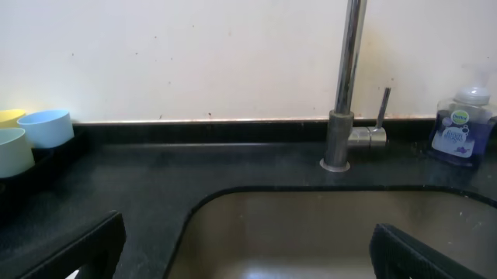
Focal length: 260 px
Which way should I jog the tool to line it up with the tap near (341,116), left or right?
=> right
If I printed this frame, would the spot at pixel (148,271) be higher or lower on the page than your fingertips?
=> lower
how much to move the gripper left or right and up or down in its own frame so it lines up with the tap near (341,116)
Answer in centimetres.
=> 14 right, 7 down
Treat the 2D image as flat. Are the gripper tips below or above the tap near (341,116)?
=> below
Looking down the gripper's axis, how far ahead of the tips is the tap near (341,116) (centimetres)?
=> 29
